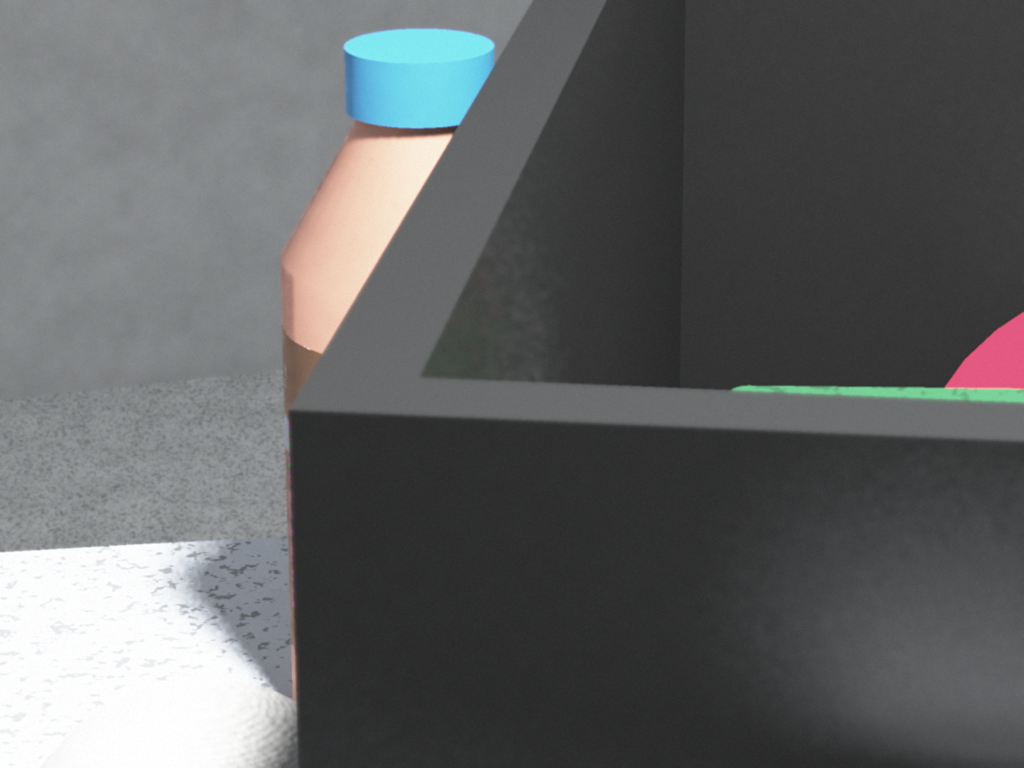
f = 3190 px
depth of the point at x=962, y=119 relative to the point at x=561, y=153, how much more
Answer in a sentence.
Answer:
The front-to-back separation from the point at x=561, y=153 back to the point at x=962, y=119 is 232 mm.
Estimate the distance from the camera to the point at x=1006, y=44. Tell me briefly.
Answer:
The point at x=1006, y=44 sits 721 mm from the camera.
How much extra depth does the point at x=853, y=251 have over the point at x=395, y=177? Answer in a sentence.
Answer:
Along the optical axis, the point at x=853, y=251 is offset behind the point at x=395, y=177 by 110 mm.
